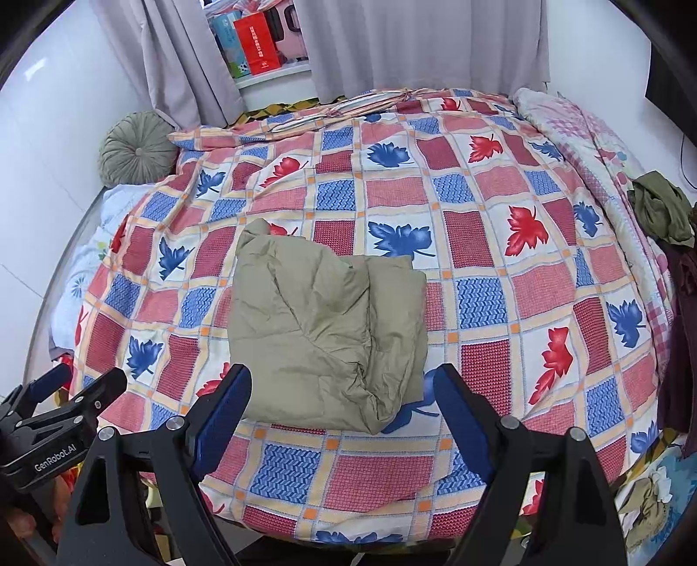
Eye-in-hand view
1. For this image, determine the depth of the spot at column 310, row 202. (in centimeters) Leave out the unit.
62.7
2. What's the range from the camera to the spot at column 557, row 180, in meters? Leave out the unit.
0.517
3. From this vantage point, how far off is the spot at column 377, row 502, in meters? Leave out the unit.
0.303
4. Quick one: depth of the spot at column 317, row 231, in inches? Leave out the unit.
23.7
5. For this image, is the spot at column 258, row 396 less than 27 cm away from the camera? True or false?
false
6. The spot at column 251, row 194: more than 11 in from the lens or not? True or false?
true
